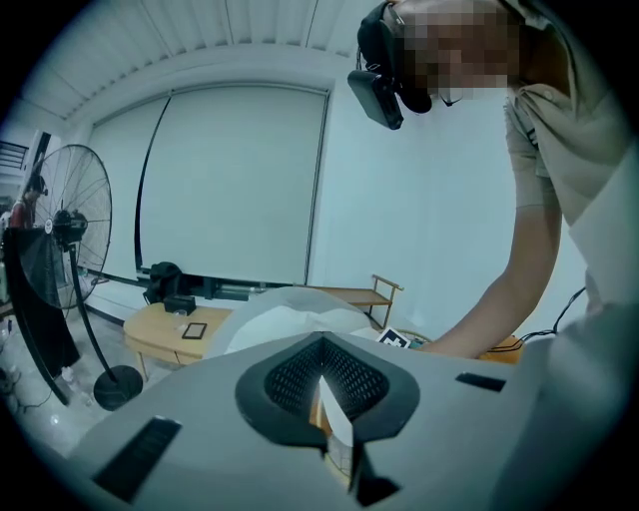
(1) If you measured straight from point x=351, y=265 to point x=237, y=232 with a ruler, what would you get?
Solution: 1010 mm
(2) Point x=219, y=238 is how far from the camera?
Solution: 1136 mm
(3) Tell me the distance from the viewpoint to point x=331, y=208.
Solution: 1146 mm
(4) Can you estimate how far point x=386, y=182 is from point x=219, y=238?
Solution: 1546 mm
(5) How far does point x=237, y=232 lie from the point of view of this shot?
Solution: 1164 mm
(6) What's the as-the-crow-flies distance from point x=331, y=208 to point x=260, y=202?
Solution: 599 mm
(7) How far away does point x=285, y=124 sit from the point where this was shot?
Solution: 1097 mm
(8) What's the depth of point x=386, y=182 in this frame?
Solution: 1211 mm
